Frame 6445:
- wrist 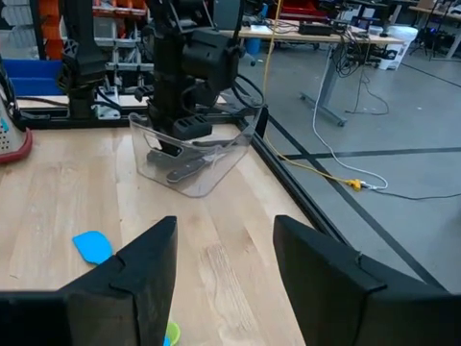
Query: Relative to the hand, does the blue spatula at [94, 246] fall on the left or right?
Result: Left.
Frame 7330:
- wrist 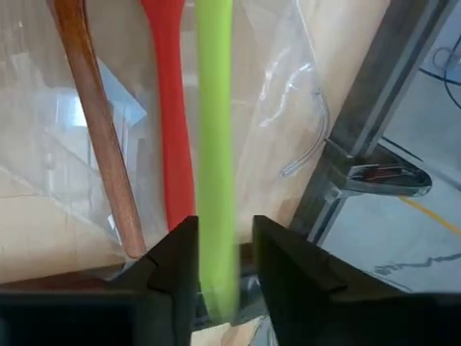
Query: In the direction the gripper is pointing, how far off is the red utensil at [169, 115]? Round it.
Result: 5 cm.
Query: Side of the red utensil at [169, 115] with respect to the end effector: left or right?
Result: Left.
